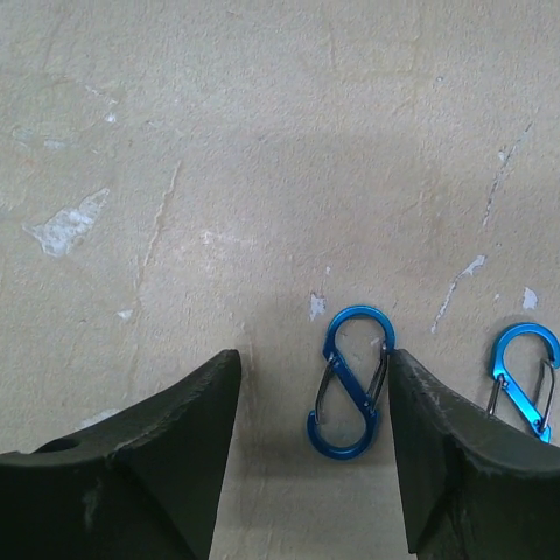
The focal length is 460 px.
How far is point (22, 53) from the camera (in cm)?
14.6
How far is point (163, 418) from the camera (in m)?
0.09
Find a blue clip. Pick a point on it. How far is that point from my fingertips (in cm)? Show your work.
Where the fingertips would meet: pixel (314, 360), depth ~ 14.8 cm
Blue clip: pixel (365, 401), depth ~ 15.2 cm
Forward = object depth - fingertip depth = 15.2 - 14.8 = 0.4 cm
Right of the fingertips ~ 1.7 cm
Down from the fingertips ~ 1.5 cm
Total distance = sqrt(forward**2 + right**2 + down**2) = sqrt(0.4**2 + 1.7**2 + 1.5**2) = 2.3 cm
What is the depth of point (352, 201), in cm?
14.9
